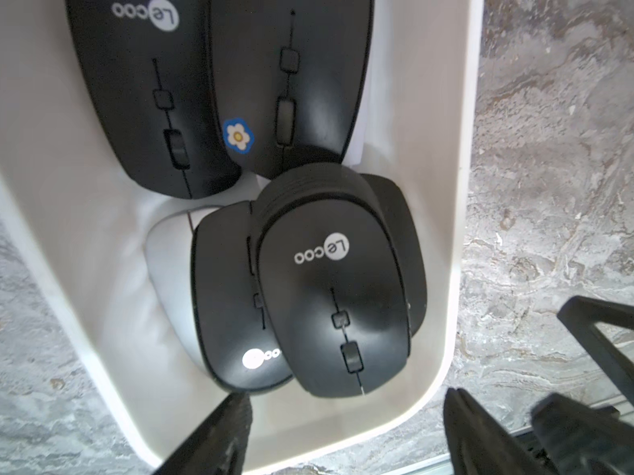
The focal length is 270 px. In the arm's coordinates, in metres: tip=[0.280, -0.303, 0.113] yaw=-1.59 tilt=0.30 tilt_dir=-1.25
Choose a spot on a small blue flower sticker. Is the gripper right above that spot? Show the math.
Small blue flower sticker: pixel (237, 134)
Going straight down, the gripper lands at: (335, 362)
Error right in the picture ≈ -0.028 m
Error up in the picture ≈ 0.081 m
Picture right, in the arm's axes = (cos(yaw), sin(yaw)) = (cos(-1.59), sin(-1.59)) = (-0.019, -1.000)
Picture up, in the arm's axes = (-sin(yaw), cos(yaw)) = (1.000, -0.019)
Move = error right × picture right + error up × picture up = -0.028 × (-0.019, -1.000) + 0.081 × (1.000, -0.019) = (0.082, 0.026) m
New position = tip + move = (0.280, -0.303) + (0.082, 0.026) = (0.362, -0.277) m
Distance to move = √(0.082² + 0.026²) = 0.086 m
Lined up (within 0.02 m)? 0.086 ≥ 0.02, so no
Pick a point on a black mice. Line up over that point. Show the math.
Black mice: pixel (288, 54)
Going straight down, the gripper lands at: (335, 362)
Error right in the picture ≈ -0.008 m
Error up in the picture ≈ 0.105 m
Picture right, in the arm's axes = (cos(yaw), sin(yaw)) = (cos(-1.59), sin(-1.59)) = (-0.019, -1.000)
Picture up, in the arm's axes = (-sin(yaw), cos(yaw)) = (1.000, -0.019)
Move = error right × picture right + error up × picture up = -0.008 × (-0.019, -1.000) + 0.105 × (1.000, -0.019) = (0.105, 0.006) m
New position = tip + move = (0.280, -0.303) + (0.105, 0.006) = (0.385, -0.297) m
Distance to move = √(0.105² + 0.006²) = 0.105 m
Already lined up (within 0.02 m)? 0.105 ≥ 0.02, so no
